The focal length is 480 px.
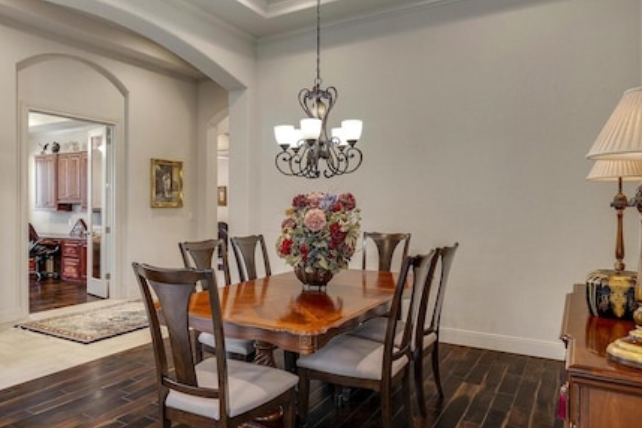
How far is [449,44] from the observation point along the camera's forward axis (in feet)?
14.7

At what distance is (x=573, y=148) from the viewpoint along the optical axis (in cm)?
402

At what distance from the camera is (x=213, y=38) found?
15.9ft

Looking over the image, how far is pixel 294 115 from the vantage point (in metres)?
5.26

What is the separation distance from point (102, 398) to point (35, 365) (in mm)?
1009

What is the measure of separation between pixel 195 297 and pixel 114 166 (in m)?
4.16

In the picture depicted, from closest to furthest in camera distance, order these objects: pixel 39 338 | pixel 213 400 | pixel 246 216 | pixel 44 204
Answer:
pixel 213 400, pixel 39 338, pixel 246 216, pixel 44 204

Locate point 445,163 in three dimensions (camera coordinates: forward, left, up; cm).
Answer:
(451, -113, 46)

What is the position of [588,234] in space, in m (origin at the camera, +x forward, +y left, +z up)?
(3.98, -2.11, -0.16)

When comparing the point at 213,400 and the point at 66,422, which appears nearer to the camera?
the point at 213,400

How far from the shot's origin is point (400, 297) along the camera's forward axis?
2501 millimetres

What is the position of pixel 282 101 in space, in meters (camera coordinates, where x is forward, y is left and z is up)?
(5.35, 0.45, 1.27)

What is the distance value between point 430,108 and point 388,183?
801 millimetres

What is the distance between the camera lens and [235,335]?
2.27 metres

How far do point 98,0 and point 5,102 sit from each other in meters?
2.06

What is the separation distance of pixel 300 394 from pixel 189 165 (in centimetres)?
515

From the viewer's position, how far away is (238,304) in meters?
2.63

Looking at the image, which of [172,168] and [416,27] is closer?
[416,27]

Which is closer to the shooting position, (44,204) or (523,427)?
(523,427)

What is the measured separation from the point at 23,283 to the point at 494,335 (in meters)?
4.86

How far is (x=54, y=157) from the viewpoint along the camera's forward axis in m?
8.16

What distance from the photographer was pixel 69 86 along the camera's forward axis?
18.4 ft

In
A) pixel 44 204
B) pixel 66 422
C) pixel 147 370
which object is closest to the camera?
pixel 66 422
